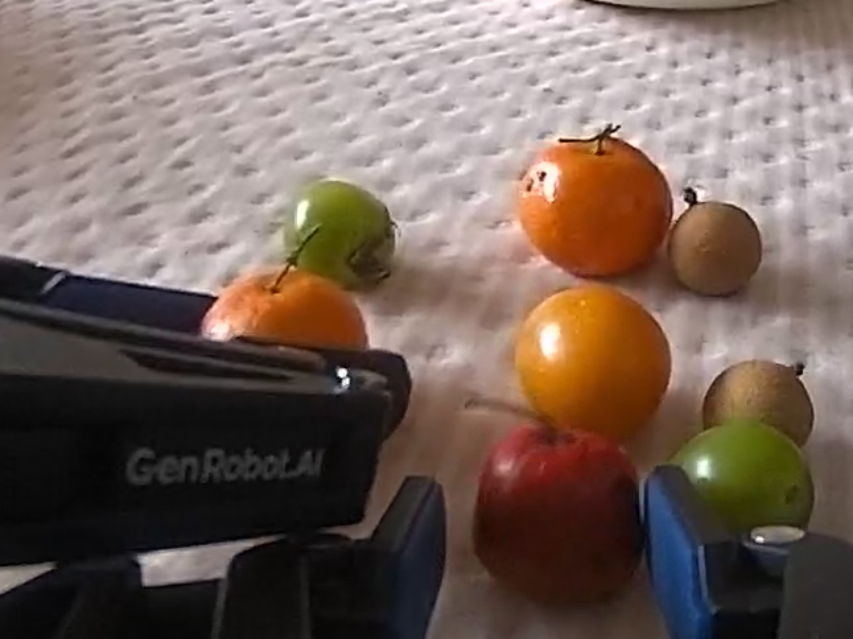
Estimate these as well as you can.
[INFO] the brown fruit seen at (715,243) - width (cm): 2.4
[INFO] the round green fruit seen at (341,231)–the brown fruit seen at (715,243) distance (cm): 9.2
